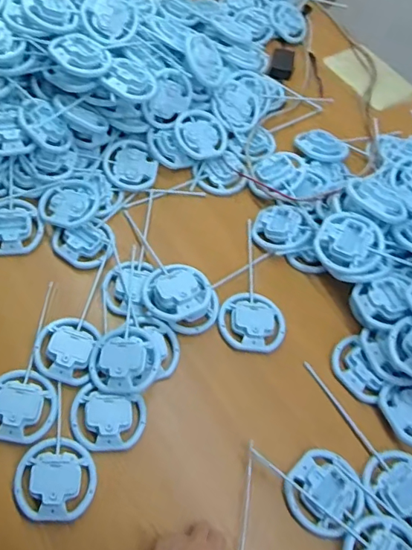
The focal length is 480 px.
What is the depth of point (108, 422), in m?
0.658
